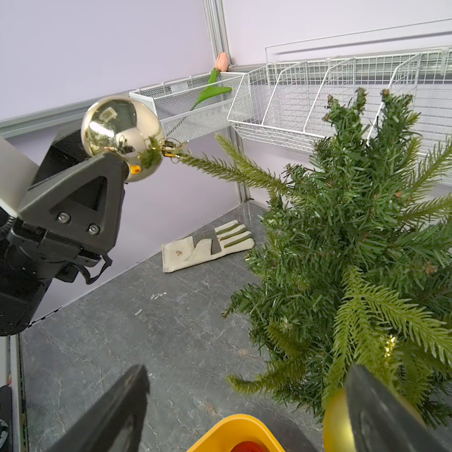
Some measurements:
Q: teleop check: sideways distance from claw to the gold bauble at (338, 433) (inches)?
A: 2.0 inches right
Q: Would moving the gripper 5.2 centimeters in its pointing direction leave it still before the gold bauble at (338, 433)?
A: No
